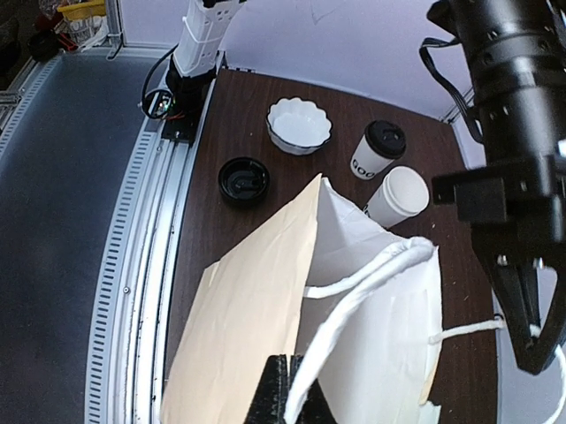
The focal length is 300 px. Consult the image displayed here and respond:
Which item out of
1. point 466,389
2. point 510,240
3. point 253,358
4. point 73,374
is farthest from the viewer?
point 466,389

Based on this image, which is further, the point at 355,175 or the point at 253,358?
the point at 355,175

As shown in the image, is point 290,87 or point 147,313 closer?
point 147,313

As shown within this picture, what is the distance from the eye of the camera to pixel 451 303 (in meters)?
0.556

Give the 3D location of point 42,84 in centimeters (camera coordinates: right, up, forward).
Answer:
(-61.9, 31.8, 53.7)

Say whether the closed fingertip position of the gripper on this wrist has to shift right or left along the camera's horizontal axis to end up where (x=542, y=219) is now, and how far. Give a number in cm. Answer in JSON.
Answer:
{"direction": "right", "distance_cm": 8.4}

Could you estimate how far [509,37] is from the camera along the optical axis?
0.295ft

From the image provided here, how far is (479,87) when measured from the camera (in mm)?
114

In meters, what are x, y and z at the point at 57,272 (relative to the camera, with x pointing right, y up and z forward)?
(-0.389, -0.106, 0.398)

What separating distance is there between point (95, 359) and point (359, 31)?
87.0 centimetres

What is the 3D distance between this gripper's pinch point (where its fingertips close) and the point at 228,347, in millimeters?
86

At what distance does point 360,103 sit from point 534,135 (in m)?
0.701

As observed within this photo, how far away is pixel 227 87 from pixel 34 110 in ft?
1.584

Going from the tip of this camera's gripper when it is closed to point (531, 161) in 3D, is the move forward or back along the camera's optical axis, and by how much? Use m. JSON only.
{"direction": "back", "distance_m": 0.020}

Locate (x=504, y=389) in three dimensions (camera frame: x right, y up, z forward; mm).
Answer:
(520, -432, 496)

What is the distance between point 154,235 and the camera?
1.559ft

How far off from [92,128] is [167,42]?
1.028 feet

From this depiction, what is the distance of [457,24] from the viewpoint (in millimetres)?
120

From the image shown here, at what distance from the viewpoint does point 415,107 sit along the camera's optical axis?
848mm

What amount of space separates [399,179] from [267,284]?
1.347 ft

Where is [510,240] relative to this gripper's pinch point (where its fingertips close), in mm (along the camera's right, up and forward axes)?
(98, 41, 16)

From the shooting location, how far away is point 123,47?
0.638m

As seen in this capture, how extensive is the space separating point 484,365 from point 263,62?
36.60 inches

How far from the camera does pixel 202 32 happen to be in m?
0.353

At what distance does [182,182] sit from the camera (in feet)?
1.730

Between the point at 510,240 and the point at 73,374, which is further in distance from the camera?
the point at 73,374

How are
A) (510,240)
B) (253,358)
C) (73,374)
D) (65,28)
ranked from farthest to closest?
(65,28)
(73,374)
(253,358)
(510,240)
